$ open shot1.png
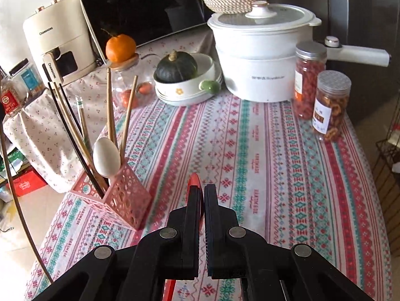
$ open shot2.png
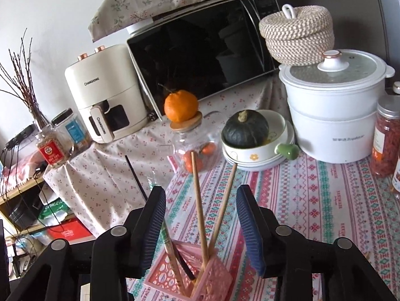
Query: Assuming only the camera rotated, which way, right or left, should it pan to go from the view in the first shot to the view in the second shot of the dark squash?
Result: left
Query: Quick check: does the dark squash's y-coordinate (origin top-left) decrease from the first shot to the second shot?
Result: no
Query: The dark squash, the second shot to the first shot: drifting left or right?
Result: left
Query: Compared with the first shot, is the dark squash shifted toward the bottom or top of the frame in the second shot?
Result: bottom
